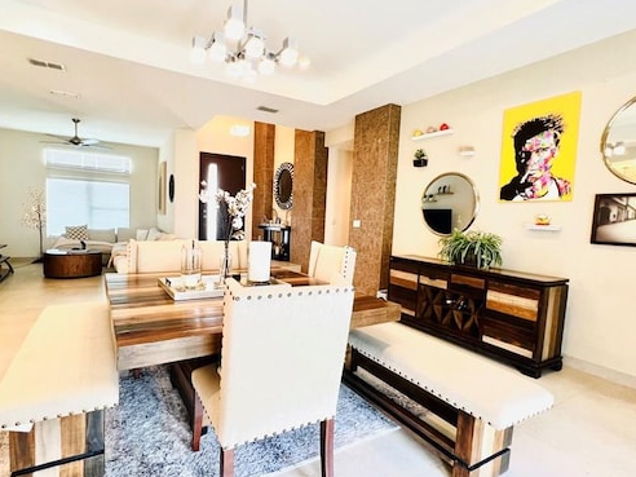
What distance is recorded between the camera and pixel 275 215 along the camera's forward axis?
8.01m

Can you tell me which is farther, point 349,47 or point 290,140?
point 290,140

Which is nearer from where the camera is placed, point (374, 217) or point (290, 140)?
point (374, 217)

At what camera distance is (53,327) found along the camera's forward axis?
71.3 inches

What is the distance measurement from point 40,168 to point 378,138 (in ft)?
24.2

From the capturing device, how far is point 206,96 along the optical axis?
4112 millimetres

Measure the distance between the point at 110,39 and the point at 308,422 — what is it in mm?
3609

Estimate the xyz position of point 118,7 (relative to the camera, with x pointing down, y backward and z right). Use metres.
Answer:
(-1.93, -2.70, -1.68)

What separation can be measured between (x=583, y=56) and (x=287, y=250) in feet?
17.2

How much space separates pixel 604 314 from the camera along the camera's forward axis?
293 cm

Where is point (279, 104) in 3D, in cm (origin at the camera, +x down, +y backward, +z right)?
(-175, -441, -53)

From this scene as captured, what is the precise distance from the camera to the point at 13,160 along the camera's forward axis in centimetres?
673

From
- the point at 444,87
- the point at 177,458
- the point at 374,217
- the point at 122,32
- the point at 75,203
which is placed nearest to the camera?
the point at 177,458

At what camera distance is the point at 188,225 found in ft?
20.0

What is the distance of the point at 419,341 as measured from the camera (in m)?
2.10

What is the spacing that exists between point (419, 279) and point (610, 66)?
2.29 metres

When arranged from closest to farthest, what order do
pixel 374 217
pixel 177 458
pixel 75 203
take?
pixel 177 458 → pixel 374 217 → pixel 75 203

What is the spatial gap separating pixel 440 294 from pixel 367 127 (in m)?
2.54

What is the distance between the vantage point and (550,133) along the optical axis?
127 inches

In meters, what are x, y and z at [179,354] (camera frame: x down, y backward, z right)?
(0.46, -1.29, -0.56)

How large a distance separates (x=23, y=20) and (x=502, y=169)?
14.8 feet

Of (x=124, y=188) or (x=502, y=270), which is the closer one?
(x=502, y=270)

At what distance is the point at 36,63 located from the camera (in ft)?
10.5
